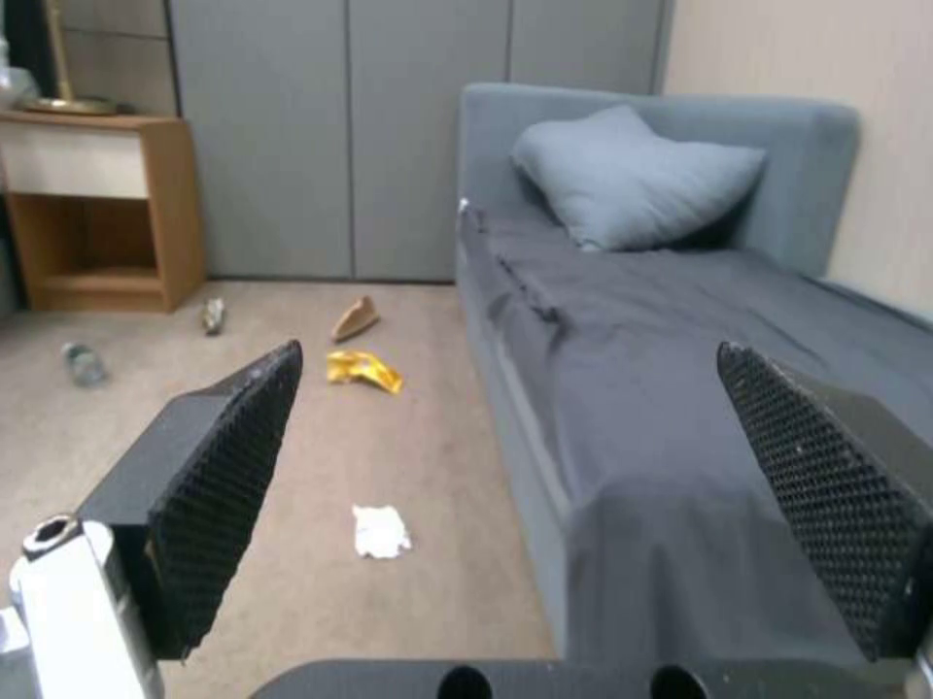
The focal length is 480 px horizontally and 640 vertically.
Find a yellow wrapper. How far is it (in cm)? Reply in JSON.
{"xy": [345, 365], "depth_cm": 119.0}
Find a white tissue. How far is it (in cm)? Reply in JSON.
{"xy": [384, 537], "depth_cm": 73.2}
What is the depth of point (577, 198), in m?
1.159
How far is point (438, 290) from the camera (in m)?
1.858
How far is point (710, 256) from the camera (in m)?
1.102
